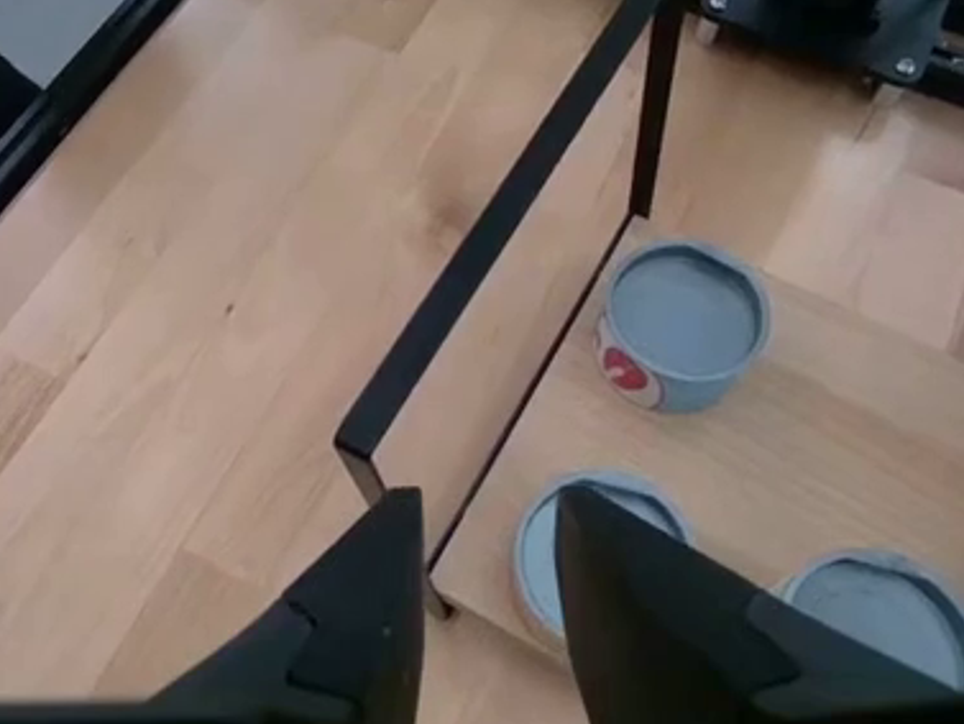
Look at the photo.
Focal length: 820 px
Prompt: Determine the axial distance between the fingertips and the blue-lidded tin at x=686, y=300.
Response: Close to 23.0 cm.

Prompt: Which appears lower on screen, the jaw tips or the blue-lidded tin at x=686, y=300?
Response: The jaw tips are lower in the image.

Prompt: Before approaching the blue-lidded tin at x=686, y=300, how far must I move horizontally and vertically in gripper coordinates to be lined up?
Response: Go 9.7 cm right and 2.6 cm down.

